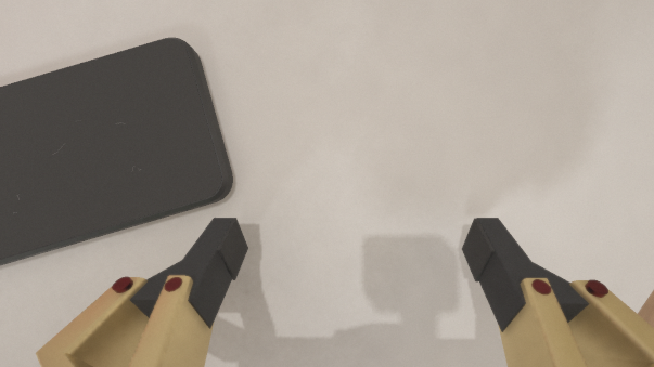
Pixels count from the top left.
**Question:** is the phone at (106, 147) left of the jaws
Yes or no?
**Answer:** yes

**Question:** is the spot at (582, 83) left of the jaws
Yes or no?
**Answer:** no

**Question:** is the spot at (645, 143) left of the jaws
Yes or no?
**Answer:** no

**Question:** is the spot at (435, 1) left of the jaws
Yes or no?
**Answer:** no

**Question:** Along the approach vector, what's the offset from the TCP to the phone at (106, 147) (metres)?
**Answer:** 0.026 metres

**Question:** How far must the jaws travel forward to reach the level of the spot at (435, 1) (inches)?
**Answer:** 3.1 inches

